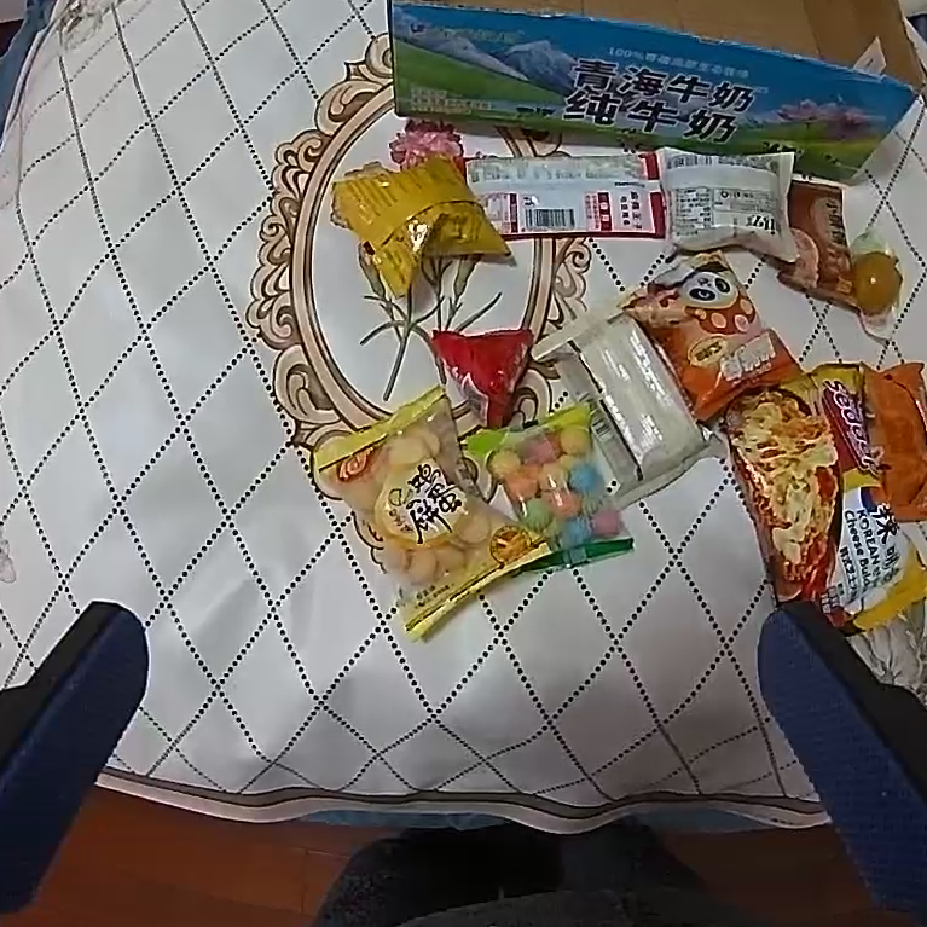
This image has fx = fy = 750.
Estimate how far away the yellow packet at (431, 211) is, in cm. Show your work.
Actual span ≈ 6.7 cm
Edge pixels: (366, 252), (469, 188)
Apparent span = √((469 - 366)² + (252 - 188)²) = 121 px
Distance = focal length · actual span / apparent span = 750 · 6.7 / 121 = 41.5 cm
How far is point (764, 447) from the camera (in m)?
0.376
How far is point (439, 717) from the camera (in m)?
0.365
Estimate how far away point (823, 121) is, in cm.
38.8
